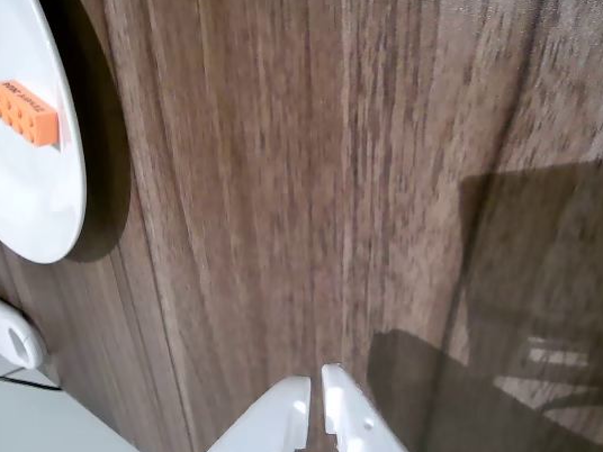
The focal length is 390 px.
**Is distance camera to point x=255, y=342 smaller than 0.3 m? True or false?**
true

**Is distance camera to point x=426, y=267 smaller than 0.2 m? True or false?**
true

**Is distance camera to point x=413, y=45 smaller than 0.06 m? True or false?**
false

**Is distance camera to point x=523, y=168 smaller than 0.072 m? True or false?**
false

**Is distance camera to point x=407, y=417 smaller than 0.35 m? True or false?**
true

